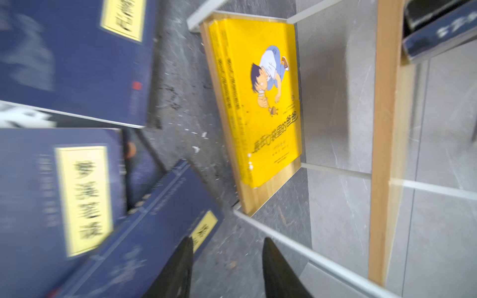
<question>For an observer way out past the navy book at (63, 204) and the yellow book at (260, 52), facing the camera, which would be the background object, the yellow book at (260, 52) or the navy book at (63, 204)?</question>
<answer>the navy book</answer>
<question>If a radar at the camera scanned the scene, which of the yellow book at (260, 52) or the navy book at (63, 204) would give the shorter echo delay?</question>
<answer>the navy book</answer>
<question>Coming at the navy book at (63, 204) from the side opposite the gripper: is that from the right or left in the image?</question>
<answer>left</answer>
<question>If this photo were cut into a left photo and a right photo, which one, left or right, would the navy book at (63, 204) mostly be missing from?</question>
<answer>right</answer>
